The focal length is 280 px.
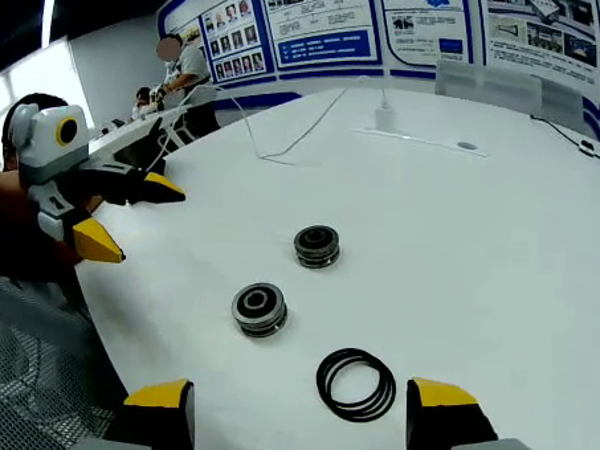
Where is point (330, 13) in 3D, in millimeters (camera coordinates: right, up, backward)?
(256, 1834, -1902)

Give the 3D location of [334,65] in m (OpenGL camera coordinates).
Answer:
(0.304, 1.445, -2.221)

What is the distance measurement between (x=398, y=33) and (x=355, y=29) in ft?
1.21

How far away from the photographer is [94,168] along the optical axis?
0.22 m

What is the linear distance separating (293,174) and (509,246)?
31.7 cm

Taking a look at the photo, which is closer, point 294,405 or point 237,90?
point 294,405

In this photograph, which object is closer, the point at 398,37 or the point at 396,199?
the point at 396,199

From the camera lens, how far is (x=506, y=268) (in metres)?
0.21

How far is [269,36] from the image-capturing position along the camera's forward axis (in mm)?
2395

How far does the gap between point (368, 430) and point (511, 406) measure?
0.10m

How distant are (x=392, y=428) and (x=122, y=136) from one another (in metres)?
2.08

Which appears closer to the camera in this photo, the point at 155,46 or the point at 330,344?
the point at 330,344

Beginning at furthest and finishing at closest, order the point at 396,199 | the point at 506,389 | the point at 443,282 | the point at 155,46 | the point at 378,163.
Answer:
1. the point at 155,46
2. the point at 378,163
3. the point at 396,199
4. the point at 443,282
5. the point at 506,389

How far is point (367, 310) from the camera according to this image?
0.668 ft

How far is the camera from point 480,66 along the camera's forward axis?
0.75 metres

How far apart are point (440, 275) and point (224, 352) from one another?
7.45 inches

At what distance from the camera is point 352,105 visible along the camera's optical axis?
0.80 meters

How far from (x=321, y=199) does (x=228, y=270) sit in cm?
15.1

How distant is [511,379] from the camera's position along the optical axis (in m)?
0.13

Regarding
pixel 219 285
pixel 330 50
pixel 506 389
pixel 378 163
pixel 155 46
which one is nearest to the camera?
pixel 506 389

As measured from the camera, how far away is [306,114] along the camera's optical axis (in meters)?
0.77

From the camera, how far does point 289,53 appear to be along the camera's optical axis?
2.41 meters

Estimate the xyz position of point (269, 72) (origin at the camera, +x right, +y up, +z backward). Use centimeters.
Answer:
(-32.2, 165.0, -268.0)
